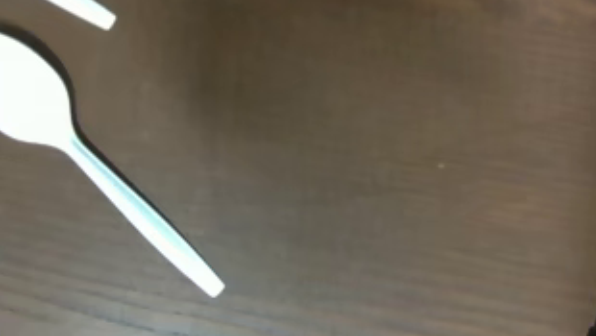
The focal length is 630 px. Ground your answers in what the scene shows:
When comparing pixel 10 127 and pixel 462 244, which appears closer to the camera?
pixel 10 127

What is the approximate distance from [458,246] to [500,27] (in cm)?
11.5

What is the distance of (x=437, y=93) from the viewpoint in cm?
31.7

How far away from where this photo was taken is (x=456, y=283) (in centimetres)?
31.4

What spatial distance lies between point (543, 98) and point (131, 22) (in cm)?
21.3

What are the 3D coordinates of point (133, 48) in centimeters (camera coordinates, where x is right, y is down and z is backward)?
(-8.1, -5.9, -30.2)

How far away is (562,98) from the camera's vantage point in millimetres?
324

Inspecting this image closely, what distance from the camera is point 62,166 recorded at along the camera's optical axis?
297 mm

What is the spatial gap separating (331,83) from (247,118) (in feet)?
0.150

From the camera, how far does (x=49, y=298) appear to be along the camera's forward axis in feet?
0.964

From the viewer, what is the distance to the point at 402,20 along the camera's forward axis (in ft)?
1.039

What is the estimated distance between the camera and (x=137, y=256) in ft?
0.980

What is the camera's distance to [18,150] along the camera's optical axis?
0.295 metres

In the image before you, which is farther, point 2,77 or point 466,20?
point 466,20

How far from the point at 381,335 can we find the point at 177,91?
15.5 centimetres

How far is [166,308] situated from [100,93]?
108 millimetres

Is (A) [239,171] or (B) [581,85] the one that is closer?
(A) [239,171]

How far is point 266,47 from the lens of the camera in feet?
1.014

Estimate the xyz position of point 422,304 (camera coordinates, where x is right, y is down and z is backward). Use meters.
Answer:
(0.061, 0.066, -0.312)

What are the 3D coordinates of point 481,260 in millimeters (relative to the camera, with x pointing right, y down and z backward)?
(91, 45, -316)

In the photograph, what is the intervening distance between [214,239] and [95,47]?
11.0 cm
